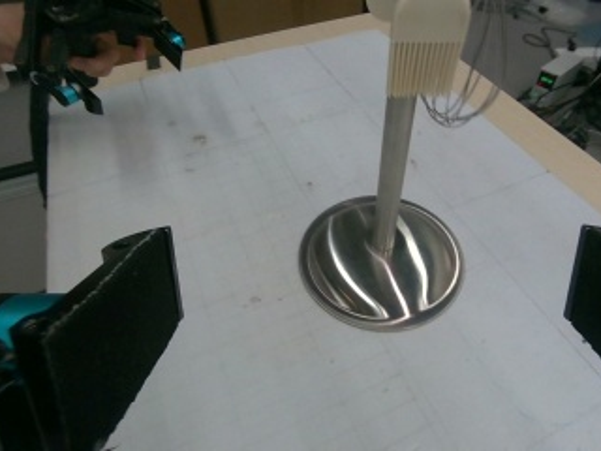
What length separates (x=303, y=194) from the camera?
42.6cm

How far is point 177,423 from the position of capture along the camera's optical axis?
11.32 inches

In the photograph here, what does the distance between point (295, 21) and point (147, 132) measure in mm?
1614

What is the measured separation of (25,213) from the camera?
1.325 metres

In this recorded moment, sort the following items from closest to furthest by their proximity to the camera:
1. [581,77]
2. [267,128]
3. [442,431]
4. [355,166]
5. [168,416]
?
[442,431], [168,416], [355,166], [267,128], [581,77]

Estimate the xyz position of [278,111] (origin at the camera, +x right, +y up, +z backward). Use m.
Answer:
(-0.027, 0.145, -0.524)

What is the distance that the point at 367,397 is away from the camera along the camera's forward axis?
0.288 metres

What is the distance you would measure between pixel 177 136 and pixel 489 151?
1.206 ft

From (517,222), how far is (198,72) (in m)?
0.473

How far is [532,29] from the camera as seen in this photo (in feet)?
6.448

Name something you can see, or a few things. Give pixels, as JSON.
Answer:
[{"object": "wire whisk", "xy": [470, 89]}]

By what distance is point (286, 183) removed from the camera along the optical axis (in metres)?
0.438

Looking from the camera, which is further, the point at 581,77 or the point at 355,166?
the point at 581,77

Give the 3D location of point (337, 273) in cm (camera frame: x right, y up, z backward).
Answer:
(3.2, -4.1, -35.2)

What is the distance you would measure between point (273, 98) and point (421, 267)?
31.8 cm

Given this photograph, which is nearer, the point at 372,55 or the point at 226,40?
the point at 372,55

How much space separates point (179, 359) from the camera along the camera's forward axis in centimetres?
31.8

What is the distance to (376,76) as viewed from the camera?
1.870 feet
